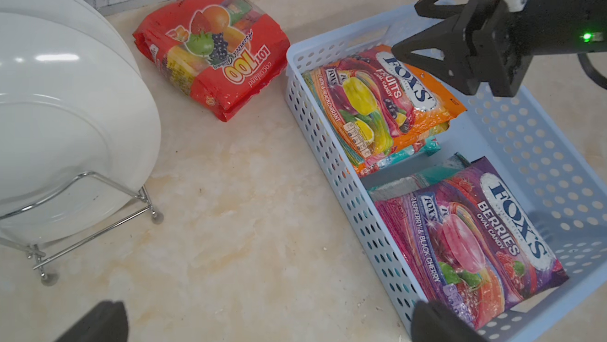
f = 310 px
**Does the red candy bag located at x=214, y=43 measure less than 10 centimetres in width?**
no

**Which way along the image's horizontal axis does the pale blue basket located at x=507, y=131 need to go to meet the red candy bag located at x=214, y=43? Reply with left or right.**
left

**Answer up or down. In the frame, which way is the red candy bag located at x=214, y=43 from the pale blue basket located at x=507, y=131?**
up

